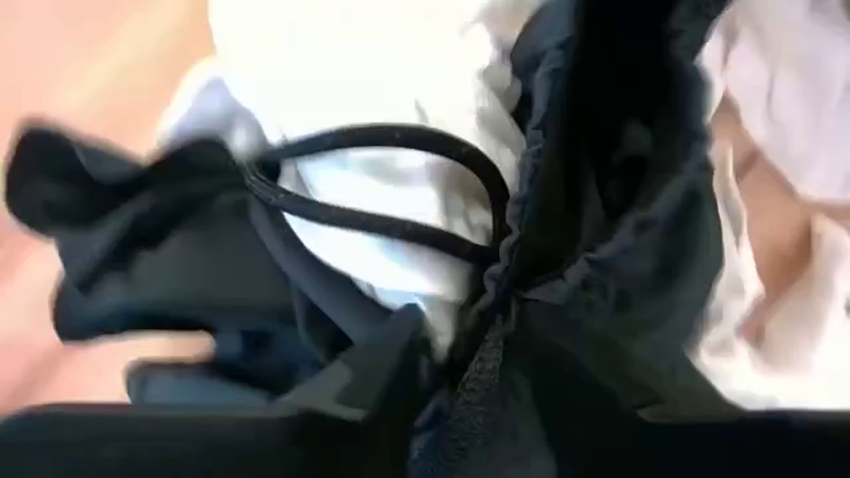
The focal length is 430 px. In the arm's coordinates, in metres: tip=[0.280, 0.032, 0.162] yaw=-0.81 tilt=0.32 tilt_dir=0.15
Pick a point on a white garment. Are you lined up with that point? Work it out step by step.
White garment: at (789, 105)
Spot straight below the gripper: (467, 317)
Offset right in the picture ~ 0.278 m
Offset up in the picture ~ 0.098 m
Picture right, in the arm's axes = (cos(yaw), sin(yaw)) = (cos(-0.81), sin(-0.81)) = (0.689, -0.724)
Picture up, in the arm's axes = (-sin(yaw), cos(yaw)) = (0.724, 0.689)
Move = offset right * picture right + offset up * picture up = 0.278 * (0.689, -0.724) + 0.098 * (0.724, 0.689) = (0.262, -0.134) m
New position = tip + move = (0.280, 0.032) + (0.262, -0.134) = (0.542, -0.102) m
Length of the move = sqrt(0.262**2 + (-0.134)**2) = 0.294 m
Lined up (within 0.02 m)? 0.294 >= 0.02, so no
